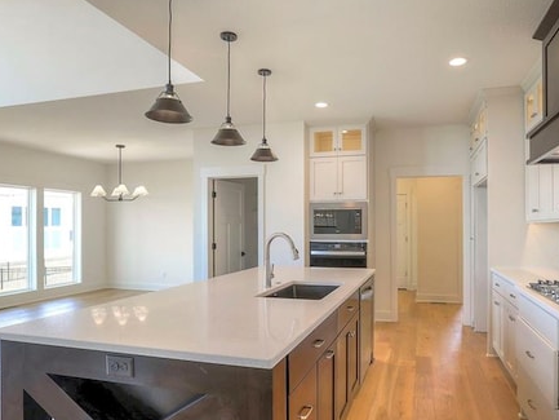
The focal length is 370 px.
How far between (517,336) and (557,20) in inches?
82.3

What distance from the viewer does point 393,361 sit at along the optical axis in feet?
11.3

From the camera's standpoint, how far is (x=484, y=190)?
4.41 metres

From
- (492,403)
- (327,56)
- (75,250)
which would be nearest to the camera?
(492,403)

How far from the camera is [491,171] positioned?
350cm

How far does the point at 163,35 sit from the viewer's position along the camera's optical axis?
287cm

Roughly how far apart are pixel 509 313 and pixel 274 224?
9.73 feet

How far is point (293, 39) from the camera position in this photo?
9.15 ft

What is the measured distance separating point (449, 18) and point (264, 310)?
220 cm

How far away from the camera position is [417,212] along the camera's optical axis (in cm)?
642

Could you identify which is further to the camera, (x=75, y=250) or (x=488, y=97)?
(x=75, y=250)

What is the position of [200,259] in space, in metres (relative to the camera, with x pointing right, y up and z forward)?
(-1.06, -0.69, 5.27)

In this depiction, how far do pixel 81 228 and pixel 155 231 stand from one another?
4.57 feet

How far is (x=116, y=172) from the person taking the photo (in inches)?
334

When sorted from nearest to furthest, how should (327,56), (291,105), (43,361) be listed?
(43,361) → (327,56) → (291,105)

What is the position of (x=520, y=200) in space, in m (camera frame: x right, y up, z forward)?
(2.39, 0.09, 3.40)

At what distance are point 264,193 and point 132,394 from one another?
348cm

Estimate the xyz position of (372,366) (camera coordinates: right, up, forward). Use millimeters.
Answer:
(886, -1478, 3341)

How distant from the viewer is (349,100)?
4.00 meters

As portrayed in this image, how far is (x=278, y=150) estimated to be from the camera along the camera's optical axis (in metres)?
4.95

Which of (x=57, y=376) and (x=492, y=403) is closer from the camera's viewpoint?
(x=57, y=376)

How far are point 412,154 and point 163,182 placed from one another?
203 inches

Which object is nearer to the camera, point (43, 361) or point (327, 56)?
point (43, 361)
